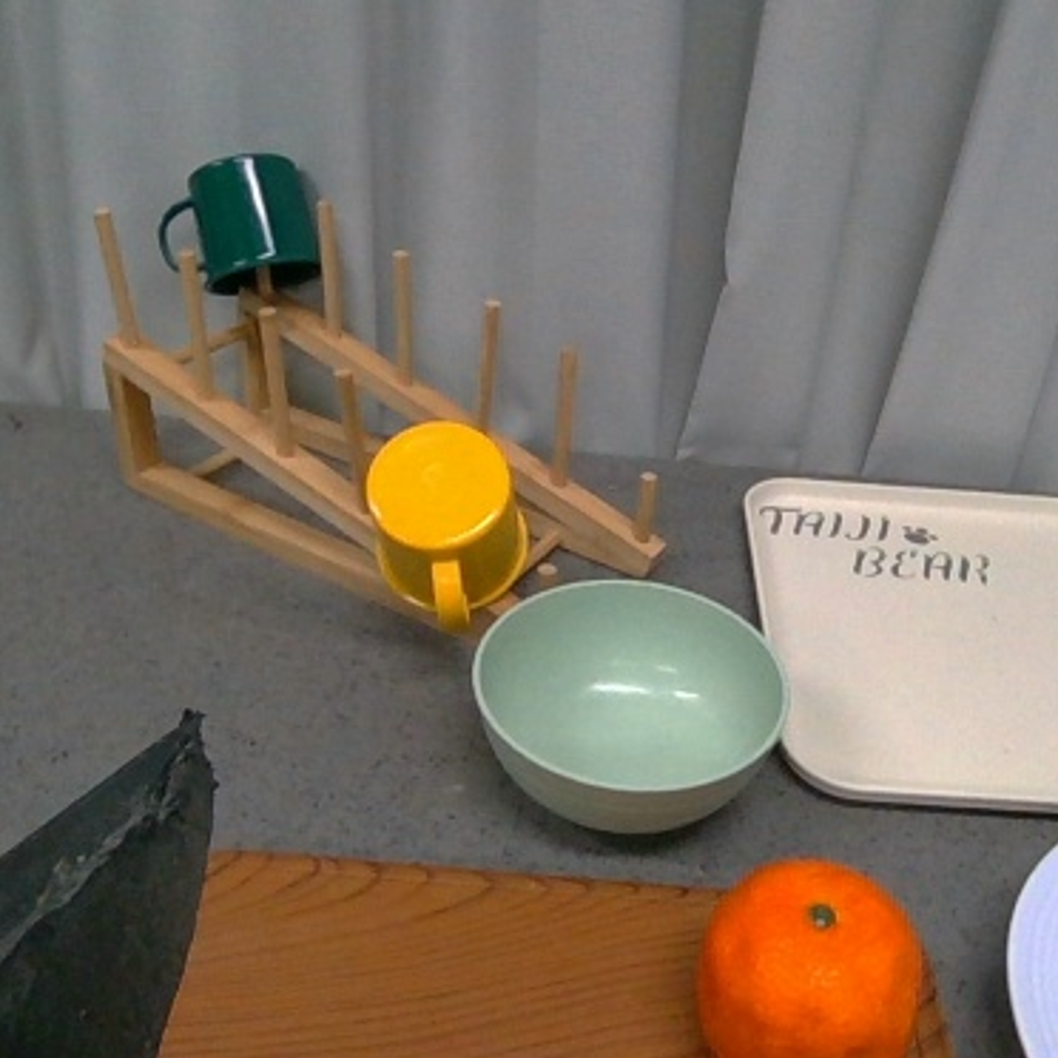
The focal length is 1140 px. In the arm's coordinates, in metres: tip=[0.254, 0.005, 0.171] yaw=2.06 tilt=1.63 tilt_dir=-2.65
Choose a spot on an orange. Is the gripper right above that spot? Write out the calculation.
Orange: at (809, 982)
Going straight down, the gripper lands: below the image
Offset right in the image ≈ 0.070 m
Offset up in the image ≈ 0.169 m
Image right, in the arm's axes = (cos(yaw), sin(yaw)) = (cos(2.06), sin(2.06)) = (-0.470, 0.883)
Image up, in the arm's axes = (-sin(yaw), cos(yaw)) = (-0.883, -0.470)
Move = offset right × image right + offset up × image up = 0.070 × (-0.470, 0.883) + 0.169 × (-0.883, -0.470) = (-0.182, -0.018) m
New position = tip + move = (0.254, 0.005) + (-0.182, -0.018) = (0.072, -0.013) m
Distance to move = √((-0.182)² + (-0.018)²) = 0.183 m
Lined up (within 0.02 m)? 0.183 ≥ 0.02, so no
